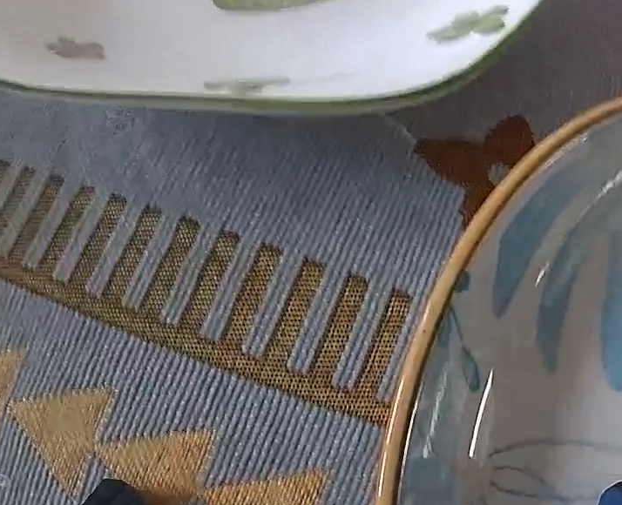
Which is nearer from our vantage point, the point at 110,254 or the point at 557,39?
the point at 110,254

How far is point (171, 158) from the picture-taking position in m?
0.123

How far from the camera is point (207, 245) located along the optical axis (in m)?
0.116

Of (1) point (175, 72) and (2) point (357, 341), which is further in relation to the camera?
(1) point (175, 72)

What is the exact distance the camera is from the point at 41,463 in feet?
0.329

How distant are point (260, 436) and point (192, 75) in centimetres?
8.9

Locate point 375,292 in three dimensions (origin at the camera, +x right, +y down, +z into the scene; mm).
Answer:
(13, 8, 112)

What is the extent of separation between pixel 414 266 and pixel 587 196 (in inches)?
1.74

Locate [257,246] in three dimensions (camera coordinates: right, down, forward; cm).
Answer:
(-1.2, -0.1, 11.5)

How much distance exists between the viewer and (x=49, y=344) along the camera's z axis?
0.109 metres

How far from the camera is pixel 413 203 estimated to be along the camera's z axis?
4.66 inches

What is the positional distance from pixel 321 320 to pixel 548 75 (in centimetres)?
9.2

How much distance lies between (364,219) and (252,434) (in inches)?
2.03

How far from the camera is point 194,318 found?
0.362ft

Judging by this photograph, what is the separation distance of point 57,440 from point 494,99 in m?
0.131

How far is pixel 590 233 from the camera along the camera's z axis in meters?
0.113

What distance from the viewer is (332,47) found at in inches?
5.24

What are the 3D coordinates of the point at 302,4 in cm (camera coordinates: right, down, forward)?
(-0.4, -7.0, 13.9)

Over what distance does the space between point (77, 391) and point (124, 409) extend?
12 millimetres

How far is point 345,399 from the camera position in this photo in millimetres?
105

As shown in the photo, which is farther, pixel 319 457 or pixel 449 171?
pixel 449 171
